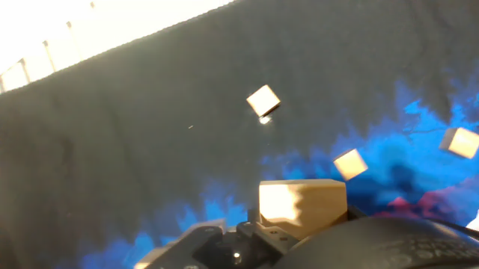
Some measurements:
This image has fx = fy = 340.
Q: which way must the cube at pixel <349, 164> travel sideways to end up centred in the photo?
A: left
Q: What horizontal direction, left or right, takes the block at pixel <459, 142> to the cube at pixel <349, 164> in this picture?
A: left
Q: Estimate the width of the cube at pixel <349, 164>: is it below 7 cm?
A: Yes
